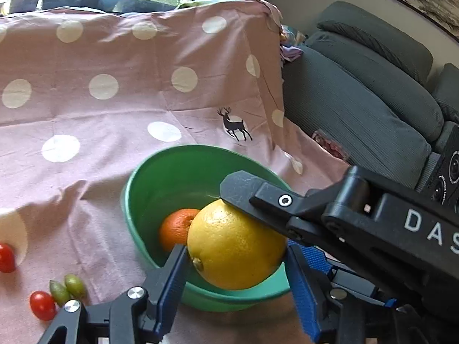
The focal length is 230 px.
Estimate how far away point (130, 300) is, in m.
0.067
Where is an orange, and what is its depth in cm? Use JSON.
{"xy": [175, 230], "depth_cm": 20.6}
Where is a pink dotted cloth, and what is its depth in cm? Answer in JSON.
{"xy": [91, 128], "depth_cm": 31.1}
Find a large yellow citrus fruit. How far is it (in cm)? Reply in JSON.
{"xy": [236, 246], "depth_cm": 9.6}
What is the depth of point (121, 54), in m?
0.385
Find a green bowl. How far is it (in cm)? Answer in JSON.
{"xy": [136, 195], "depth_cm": 20.4}
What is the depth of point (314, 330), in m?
0.062
